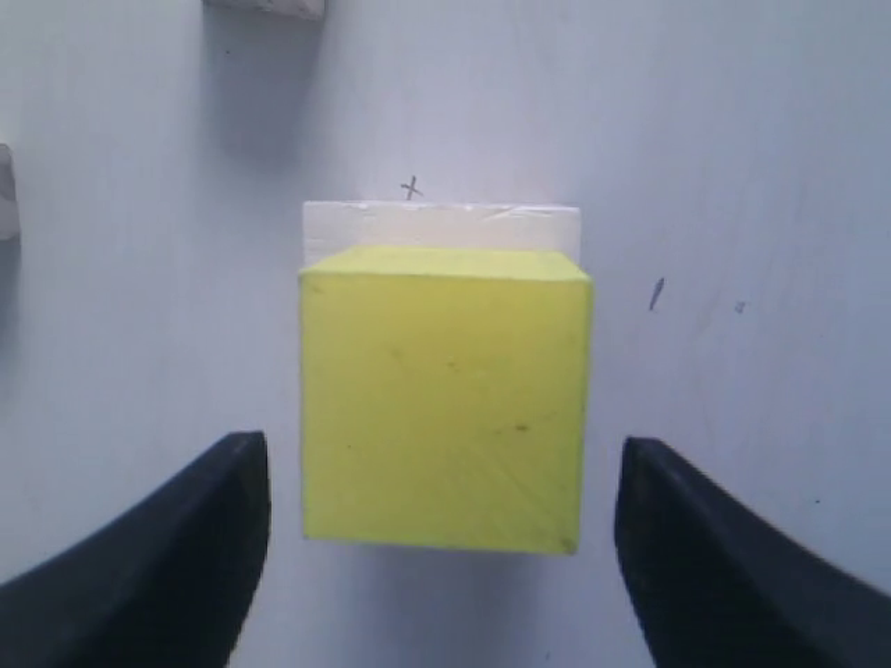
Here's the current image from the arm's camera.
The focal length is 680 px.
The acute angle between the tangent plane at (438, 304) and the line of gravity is 89 degrees.
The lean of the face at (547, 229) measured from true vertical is 85 degrees.
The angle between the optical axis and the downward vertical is 12 degrees.
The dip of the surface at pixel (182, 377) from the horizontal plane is 0 degrees.
